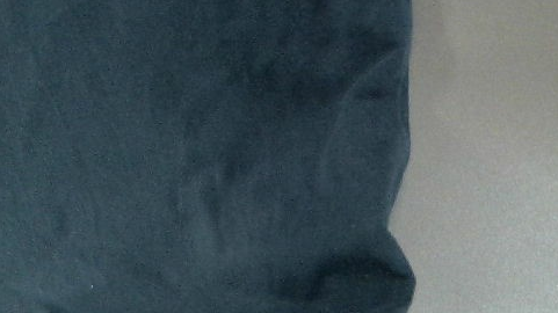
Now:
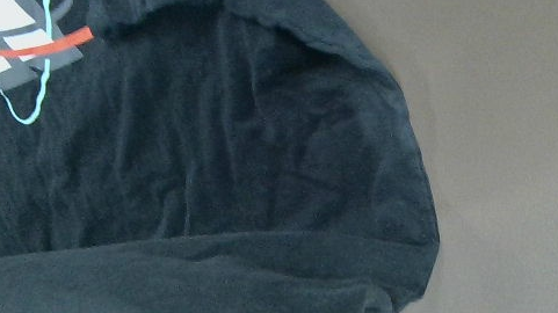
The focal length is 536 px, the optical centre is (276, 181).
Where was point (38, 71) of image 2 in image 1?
out of view
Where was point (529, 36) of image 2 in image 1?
out of view
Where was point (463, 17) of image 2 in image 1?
out of view
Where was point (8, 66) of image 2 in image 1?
out of view
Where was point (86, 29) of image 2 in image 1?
out of view
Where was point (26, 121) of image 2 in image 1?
out of view
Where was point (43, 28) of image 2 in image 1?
out of view
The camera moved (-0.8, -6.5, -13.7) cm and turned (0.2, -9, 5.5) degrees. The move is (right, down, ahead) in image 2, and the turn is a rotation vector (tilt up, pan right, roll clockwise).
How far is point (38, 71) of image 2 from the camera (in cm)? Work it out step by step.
In image 1: out of view, so can't triangulate
Depth by eye ≈ 38.8 cm
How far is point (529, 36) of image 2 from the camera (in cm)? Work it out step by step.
In image 1: out of view, so can't triangulate
Depth by eye ≈ 25.5 cm
